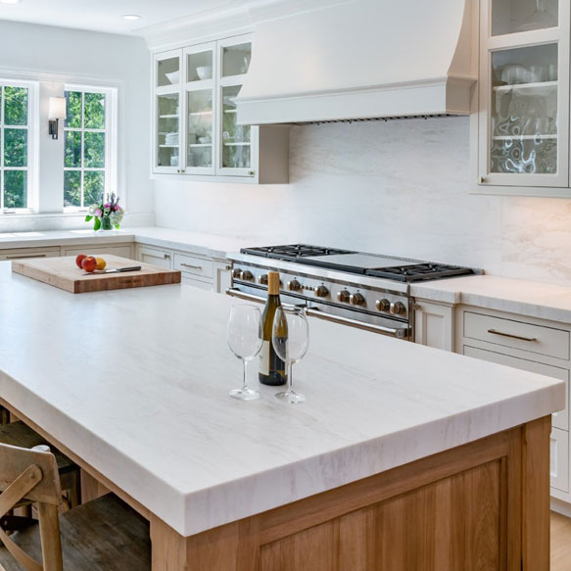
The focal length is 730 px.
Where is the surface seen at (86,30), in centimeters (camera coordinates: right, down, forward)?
(-160, -205, 586)

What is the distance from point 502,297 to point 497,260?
0.70 m

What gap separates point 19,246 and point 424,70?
311 cm

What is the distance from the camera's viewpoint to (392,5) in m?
3.71

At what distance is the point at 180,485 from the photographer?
119 cm

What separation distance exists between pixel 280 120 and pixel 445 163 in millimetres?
1019

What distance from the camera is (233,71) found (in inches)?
198

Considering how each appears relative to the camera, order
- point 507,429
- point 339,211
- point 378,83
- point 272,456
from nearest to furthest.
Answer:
point 272,456 < point 507,429 < point 378,83 < point 339,211

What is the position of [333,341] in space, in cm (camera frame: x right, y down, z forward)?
(15, 17, 227)

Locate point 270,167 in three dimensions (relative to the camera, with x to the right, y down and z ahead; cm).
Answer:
(-10, -80, 494)

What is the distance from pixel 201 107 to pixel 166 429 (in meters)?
4.24

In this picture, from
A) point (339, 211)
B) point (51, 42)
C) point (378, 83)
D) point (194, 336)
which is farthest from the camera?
point (51, 42)

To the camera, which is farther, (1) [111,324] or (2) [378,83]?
(2) [378,83]

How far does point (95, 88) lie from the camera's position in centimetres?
609

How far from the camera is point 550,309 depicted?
292cm

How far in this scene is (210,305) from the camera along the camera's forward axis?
9.27 feet

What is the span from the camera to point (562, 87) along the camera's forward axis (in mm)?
3042

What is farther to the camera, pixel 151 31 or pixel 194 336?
pixel 151 31

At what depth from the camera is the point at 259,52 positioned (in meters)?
4.56

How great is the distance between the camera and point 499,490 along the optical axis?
1.73 metres

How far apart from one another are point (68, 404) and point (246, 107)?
3.30m

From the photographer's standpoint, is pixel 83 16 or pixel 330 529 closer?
pixel 330 529

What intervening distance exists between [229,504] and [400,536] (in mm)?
503
